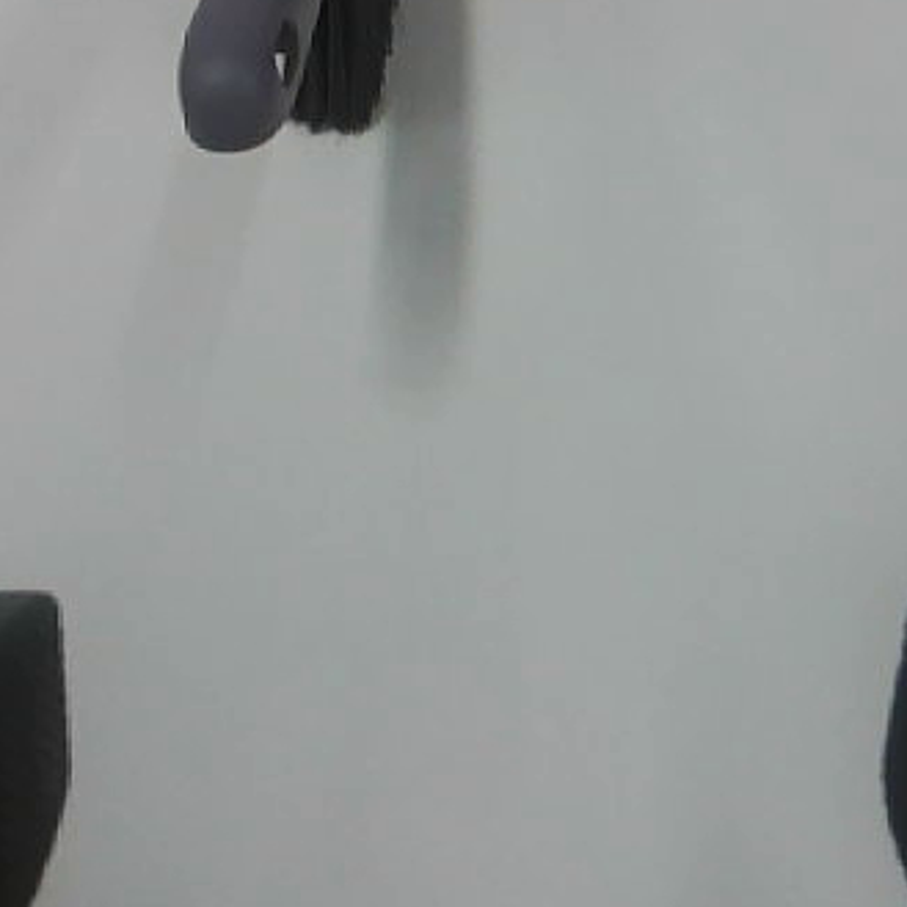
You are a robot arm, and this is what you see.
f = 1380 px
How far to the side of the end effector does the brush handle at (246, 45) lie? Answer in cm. It's 5.4 centimetres left.
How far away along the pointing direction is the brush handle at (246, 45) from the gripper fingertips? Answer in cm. Around 25.8 centimetres to go.
